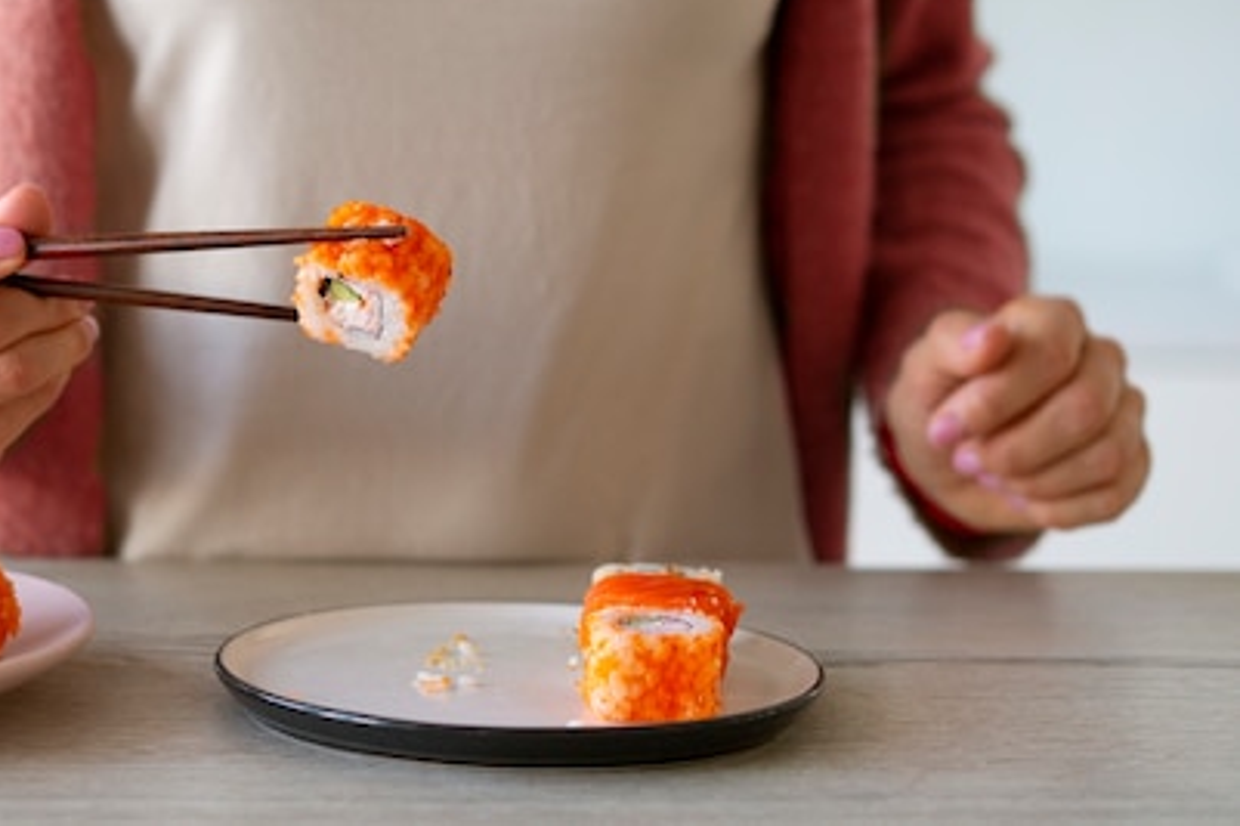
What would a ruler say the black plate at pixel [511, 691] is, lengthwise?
Roughly 179mm.

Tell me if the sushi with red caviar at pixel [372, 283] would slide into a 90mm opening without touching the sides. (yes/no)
Yes.

